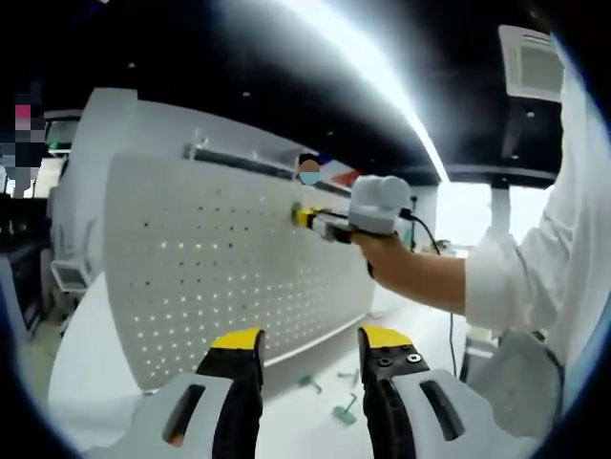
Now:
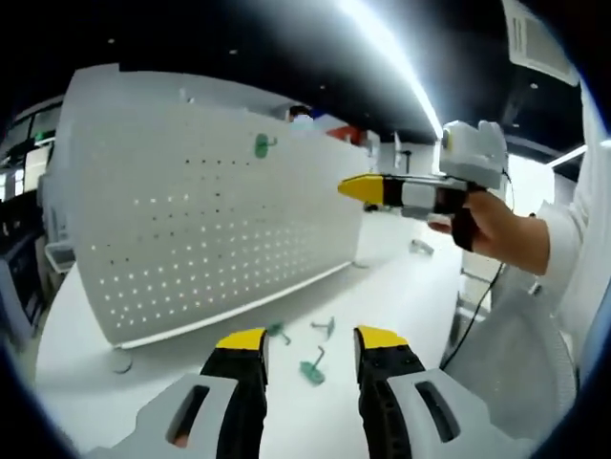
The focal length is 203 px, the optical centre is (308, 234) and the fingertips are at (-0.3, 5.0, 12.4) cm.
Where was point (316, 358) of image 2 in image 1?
[348, 404]
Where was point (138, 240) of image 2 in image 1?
[169, 284]
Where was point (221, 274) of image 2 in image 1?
[244, 323]
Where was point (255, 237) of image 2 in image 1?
[278, 288]
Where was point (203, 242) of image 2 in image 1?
[229, 291]
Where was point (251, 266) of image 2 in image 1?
[273, 316]
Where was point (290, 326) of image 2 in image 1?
[319, 376]
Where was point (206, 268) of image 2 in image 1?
[231, 316]
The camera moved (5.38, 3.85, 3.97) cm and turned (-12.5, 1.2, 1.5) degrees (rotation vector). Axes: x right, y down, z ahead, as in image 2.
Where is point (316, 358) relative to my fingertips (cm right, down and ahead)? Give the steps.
Same point in image 1: (348, 404)
Lens distortion: too large to triangulate
Depth by eye ≈ 27.4 cm
Right of the camera ≈ 1.3 cm
Down from the camera ≈ 19.4 cm
From the fingertips = (right, down, depth) − fingertips = (1.3, 19.4, 27.4) − (-0.3, 5.0, 12.4) = (1.6, 14.4, 15.0) cm
Would closing now pinch that exact spot? no
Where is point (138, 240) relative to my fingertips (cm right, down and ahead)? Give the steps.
Same point in image 1: (169, 284)
Lens distortion: too large to triangulate
Depth by eye ≈ 20.7 cm
Right of the camera ≈ -23.4 cm
Down from the camera ≈ 0.9 cm
From the fingertips = (right, down, depth) − fingertips = (-23.4, 0.9, 20.7) − (-0.3, 5.0, 12.4) = (-23.1, -4.1, 8.3) cm
Would closing now pinch that exact spot? no
